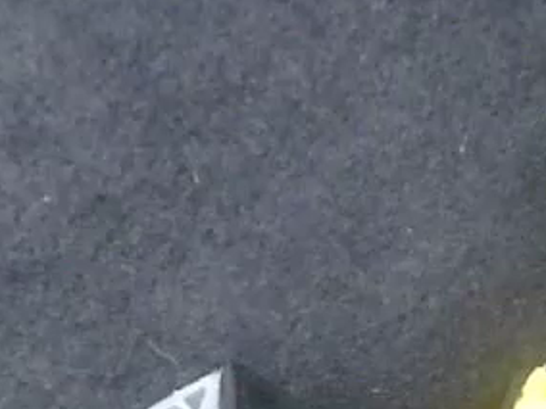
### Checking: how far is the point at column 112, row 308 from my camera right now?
I'd estimate 0.123 m.

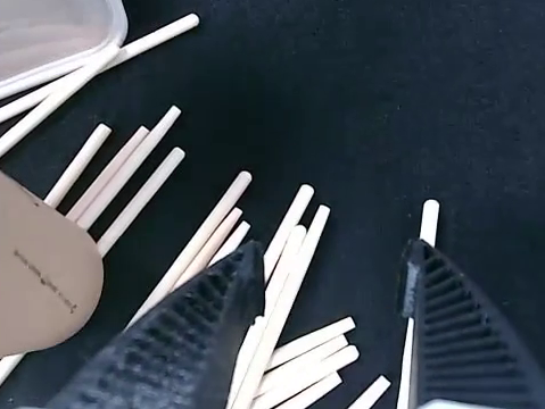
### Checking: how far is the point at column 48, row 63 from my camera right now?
I'd estimate 0.230 m.

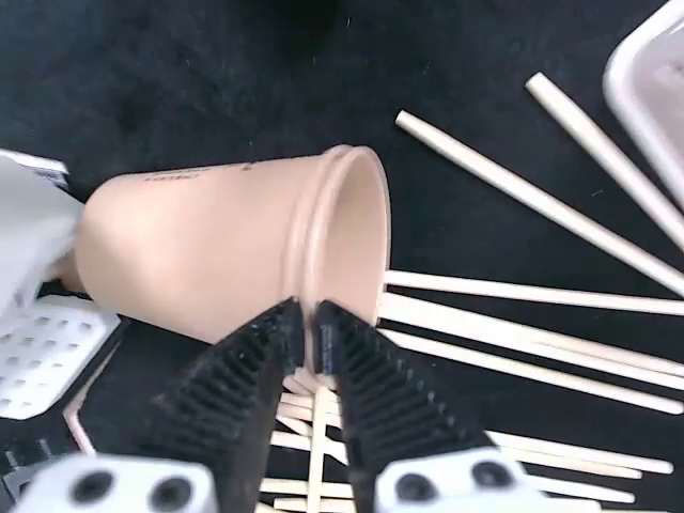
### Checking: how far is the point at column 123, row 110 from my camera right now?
I'd estimate 0.204 m.

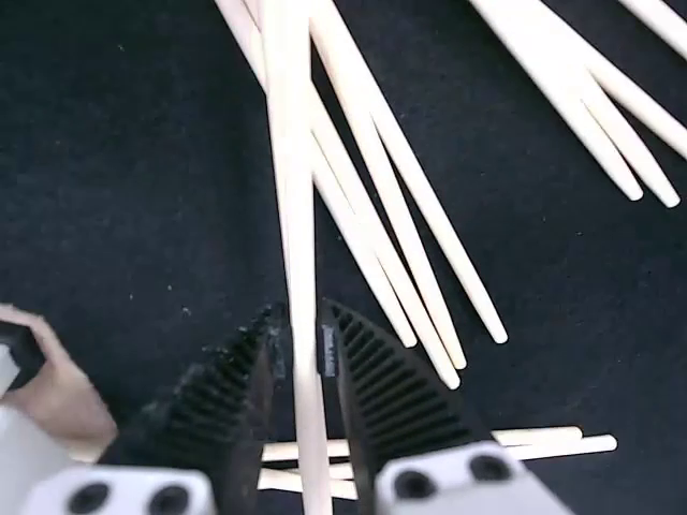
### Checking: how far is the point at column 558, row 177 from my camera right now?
I'd estimate 0.150 m.

